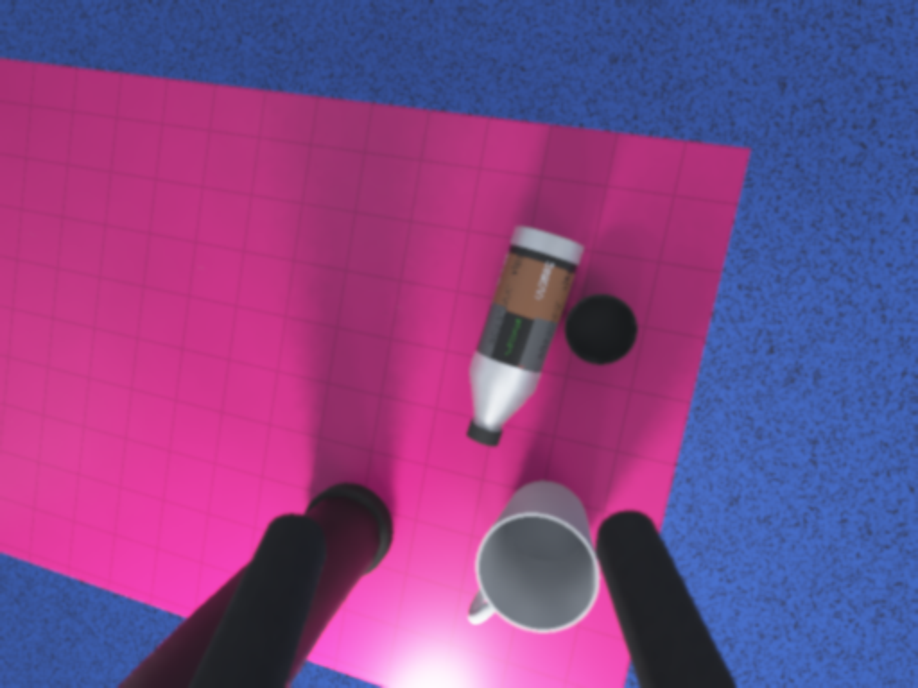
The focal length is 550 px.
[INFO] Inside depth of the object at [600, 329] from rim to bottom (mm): 25 millimeters
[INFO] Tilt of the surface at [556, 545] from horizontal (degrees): 0°
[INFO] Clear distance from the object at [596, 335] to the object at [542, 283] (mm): 5 millimeters
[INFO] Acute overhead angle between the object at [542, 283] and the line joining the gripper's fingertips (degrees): 71°
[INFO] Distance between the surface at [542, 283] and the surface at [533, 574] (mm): 250 millimeters
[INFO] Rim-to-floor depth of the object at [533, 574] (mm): 95 millimeters
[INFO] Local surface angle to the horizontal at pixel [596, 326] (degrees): 0°
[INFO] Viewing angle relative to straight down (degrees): 14°
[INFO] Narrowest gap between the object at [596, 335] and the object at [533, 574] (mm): 113 millimeters
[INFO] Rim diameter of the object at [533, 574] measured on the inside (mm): 86 millimeters
